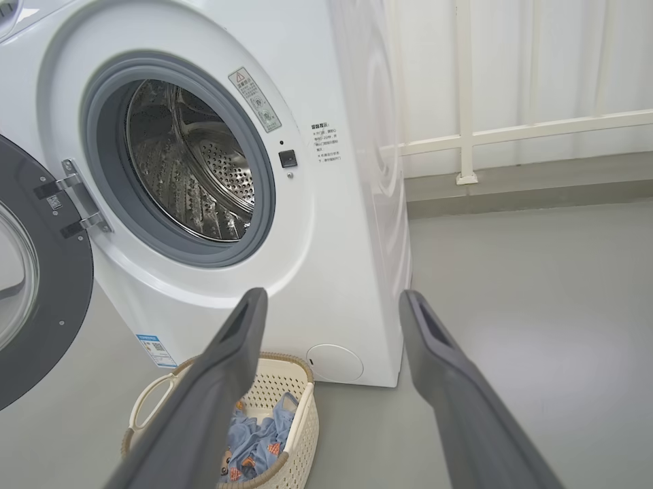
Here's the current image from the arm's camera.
Work out whether point (487, 150) or point (309, 115) is the more distant one.
point (487, 150)
Point (245, 30) is how far from the camera in cm? Round it.
36
If I'm looking through this camera, how far away is point (451, 111) in cm? Round it.
115
Which would the camera see as farther away: point (360, 113) or point (262, 246)?
point (262, 246)
Let me know the depth of point (621, 223). (Unit: cm) Round it.
91
